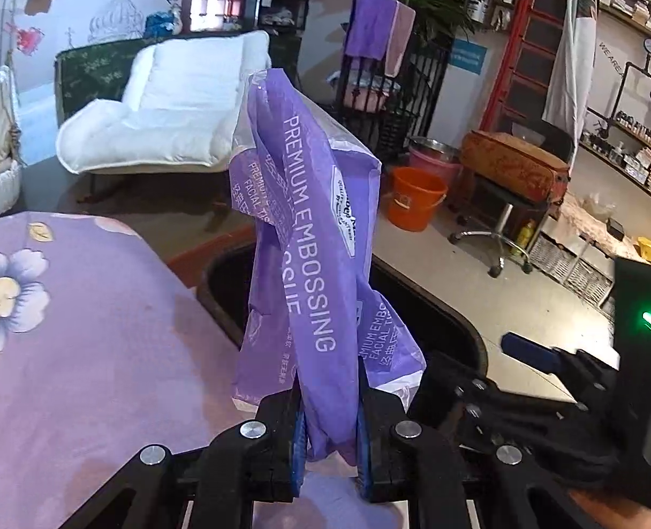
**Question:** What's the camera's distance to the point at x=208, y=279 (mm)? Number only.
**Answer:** 322

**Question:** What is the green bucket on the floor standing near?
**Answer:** The bucket is orange, not green; it's near a wheeled chair.

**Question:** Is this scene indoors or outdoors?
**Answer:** Indoors, in a cluttered room.

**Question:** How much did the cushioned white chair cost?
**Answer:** Can't tell from the photo.

